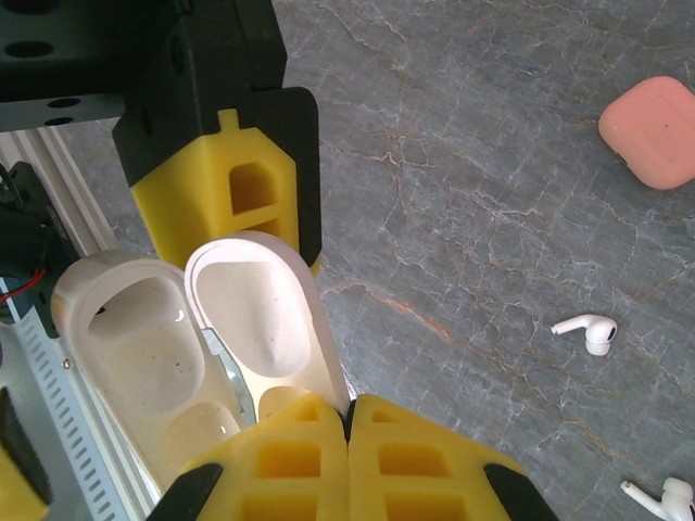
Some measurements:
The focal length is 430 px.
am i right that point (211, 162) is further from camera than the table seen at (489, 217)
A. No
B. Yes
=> A
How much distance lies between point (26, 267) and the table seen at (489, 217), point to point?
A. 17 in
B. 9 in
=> A
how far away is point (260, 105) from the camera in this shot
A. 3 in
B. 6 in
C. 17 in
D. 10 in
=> A
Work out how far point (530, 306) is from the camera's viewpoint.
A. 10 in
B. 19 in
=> A
